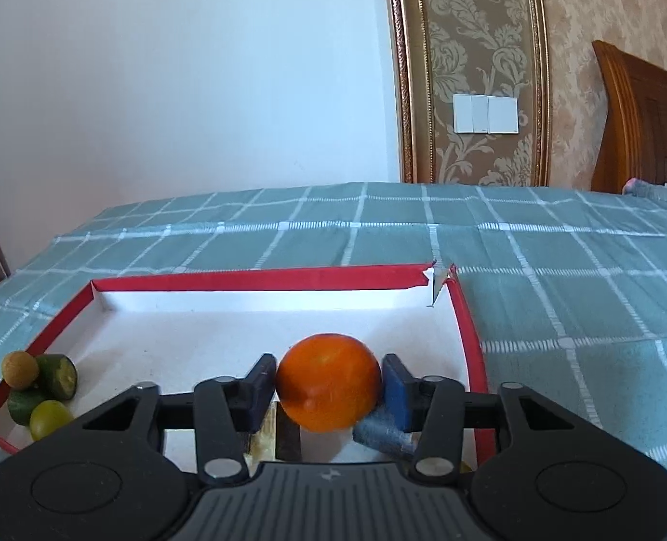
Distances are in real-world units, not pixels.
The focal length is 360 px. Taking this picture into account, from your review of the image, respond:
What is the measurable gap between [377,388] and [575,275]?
0.279m

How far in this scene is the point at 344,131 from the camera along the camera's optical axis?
794 mm

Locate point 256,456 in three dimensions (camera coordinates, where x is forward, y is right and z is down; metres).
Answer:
(0.140, -0.034, 0.081)

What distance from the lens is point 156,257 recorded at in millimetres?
410

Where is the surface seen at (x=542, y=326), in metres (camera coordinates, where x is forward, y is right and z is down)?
(0.239, 0.159, 0.042)

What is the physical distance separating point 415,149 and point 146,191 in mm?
644

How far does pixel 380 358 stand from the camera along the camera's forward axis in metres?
0.229

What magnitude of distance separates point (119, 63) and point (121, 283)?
0.689 metres

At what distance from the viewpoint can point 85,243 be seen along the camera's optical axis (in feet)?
1.608

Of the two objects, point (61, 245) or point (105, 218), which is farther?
point (105, 218)

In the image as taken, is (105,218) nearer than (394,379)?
No

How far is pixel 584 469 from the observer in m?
0.047

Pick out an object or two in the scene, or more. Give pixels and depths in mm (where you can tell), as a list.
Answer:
- brown round fruit (20,369)
- green lime (50,418): 151 mm
- orange tomato-like fruit (328,381): 118 mm
- red box (256,279): 279 mm
- wooden headboard (661,124)
- light switch (485,114): 719 mm

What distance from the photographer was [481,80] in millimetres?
681

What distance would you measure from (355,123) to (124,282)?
2.153 ft

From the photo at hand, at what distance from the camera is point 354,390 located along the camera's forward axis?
0.392 ft

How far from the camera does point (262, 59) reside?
697 millimetres

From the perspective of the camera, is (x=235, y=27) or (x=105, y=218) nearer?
(x=105, y=218)
